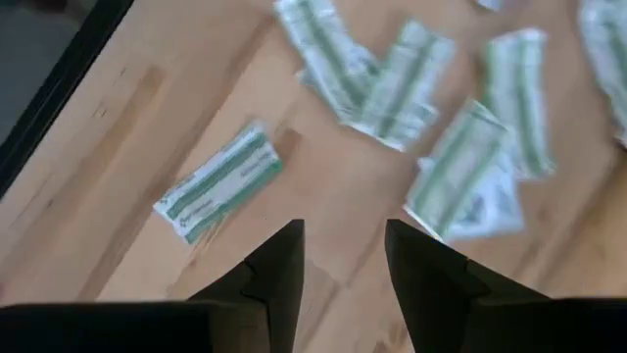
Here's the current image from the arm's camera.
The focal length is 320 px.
Input: I need to know: is the green strip at 216,177 over 30 centimetres from the camera?
Output: Nope
Input: What distance is there between the point at 377,321 and the green strip at 216,177? [cm] Use a full sentence.
Output: The distance of the point at 377,321 from the green strip at 216,177 is about 13.4 centimetres.
Input: i need the depth for the point at 317,17
[cm] Use a full sentence.
Output: The range from the camera to the point at 317,17 is 19.8 centimetres.
Input: For this photo, is the point at 516,86 or the point at 125,315 closer to the camera? Use a full sentence.
Output: Of the point at 516,86 and the point at 125,315, the one in front from the camera's view is the point at 125,315.
Input: Can you tell how far the point at 102,190 is from the camera? [cm] Use a full sentence.
Output: The estimated depth of the point at 102,190 from the camera is 20.8 centimetres.
Input: In this image, is the point at 377,321 over 40 centimetres away from the camera?
Output: Nope
